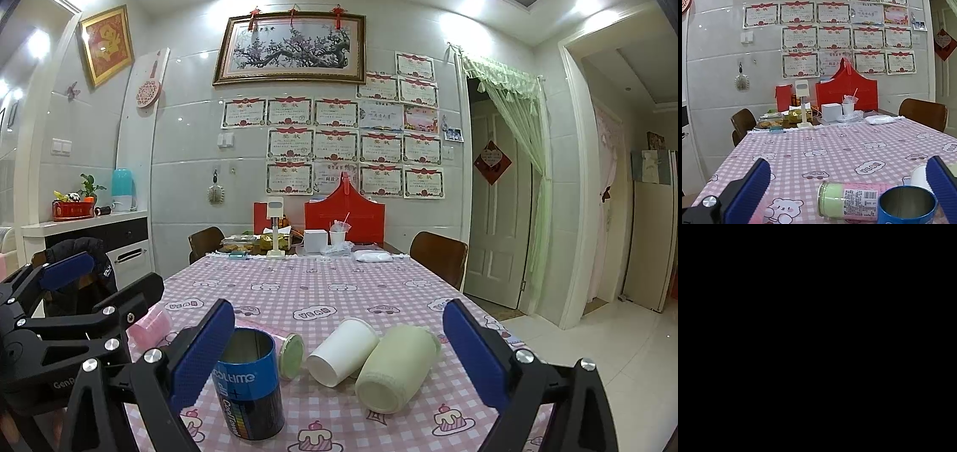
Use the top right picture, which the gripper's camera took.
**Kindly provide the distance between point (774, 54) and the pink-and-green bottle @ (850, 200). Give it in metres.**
1.32 meters.

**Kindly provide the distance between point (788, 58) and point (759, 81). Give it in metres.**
0.28 meters.

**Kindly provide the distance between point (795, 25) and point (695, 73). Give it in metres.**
0.90 meters.

